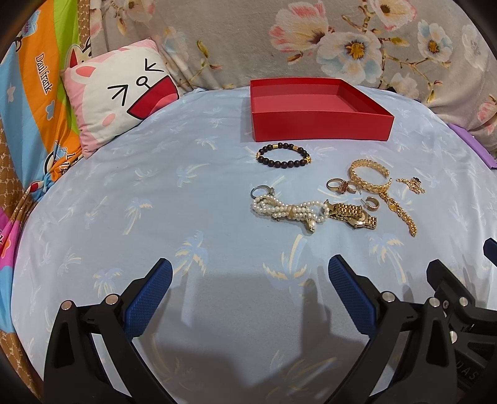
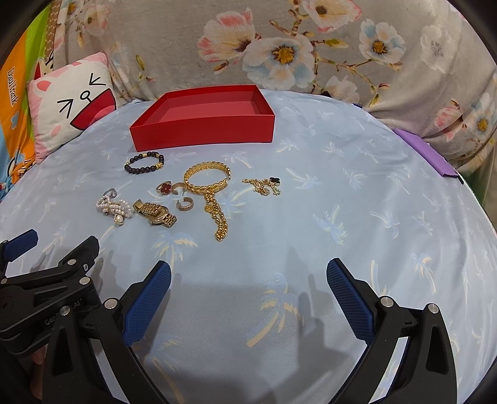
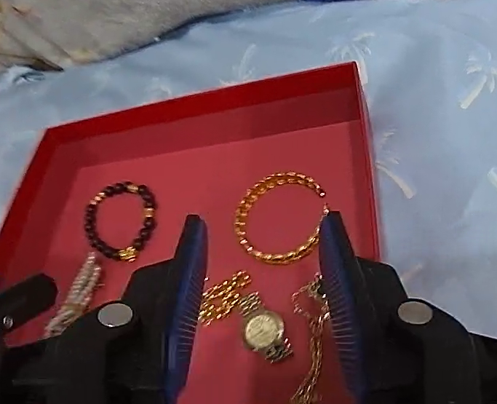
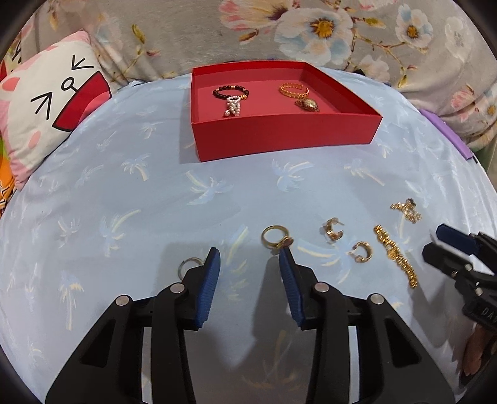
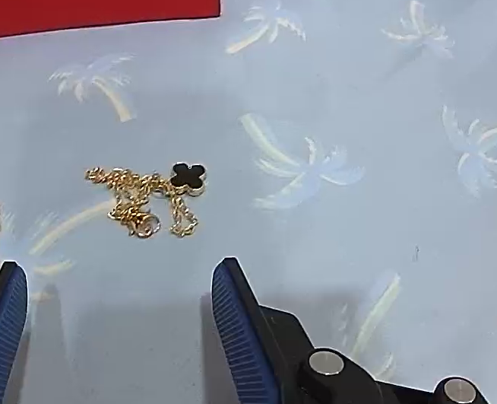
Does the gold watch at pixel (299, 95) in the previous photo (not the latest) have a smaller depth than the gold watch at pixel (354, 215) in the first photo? nope
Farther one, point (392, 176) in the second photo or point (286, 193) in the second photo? point (392, 176) in the second photo
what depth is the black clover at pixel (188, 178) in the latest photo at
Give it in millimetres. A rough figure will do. 166 millimetres
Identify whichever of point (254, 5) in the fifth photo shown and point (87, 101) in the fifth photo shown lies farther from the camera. point (254, 5) in the fifth photo shown
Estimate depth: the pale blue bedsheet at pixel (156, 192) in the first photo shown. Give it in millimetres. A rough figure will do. 216 millimetres
